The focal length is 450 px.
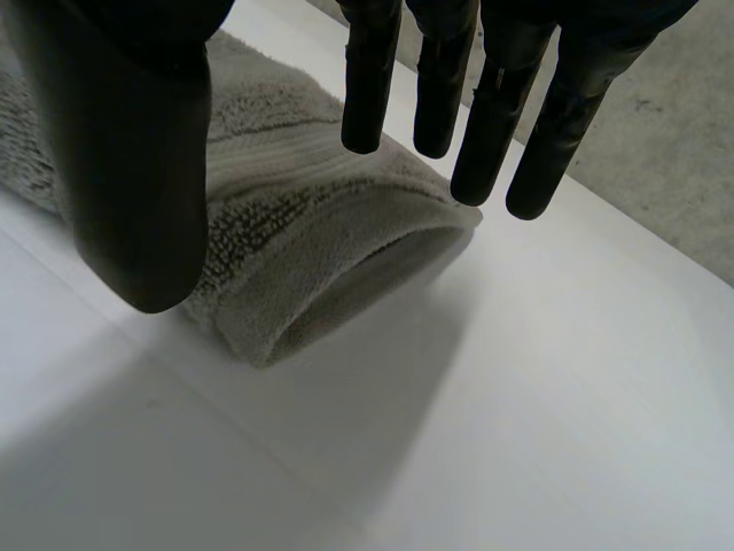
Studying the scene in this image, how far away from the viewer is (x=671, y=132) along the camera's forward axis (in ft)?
1.638

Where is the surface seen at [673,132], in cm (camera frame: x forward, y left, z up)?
(49.9, -34.6, 15.5)

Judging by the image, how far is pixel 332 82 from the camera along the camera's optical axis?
0.474m

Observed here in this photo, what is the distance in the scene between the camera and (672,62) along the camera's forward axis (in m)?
0.474

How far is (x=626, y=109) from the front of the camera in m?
0.508

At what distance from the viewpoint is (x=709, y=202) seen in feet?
1.676

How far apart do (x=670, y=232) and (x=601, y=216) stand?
0.118 meters

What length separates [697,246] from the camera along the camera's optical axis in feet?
1.743

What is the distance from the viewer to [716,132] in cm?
48.3

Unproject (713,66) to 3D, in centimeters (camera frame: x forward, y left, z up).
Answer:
(46.3, -36.2, 21.2)

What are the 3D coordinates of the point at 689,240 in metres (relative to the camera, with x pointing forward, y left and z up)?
(0.533, -0.389, 0.037)

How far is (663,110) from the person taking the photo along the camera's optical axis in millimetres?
495

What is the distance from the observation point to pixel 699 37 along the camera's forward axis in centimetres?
45.9
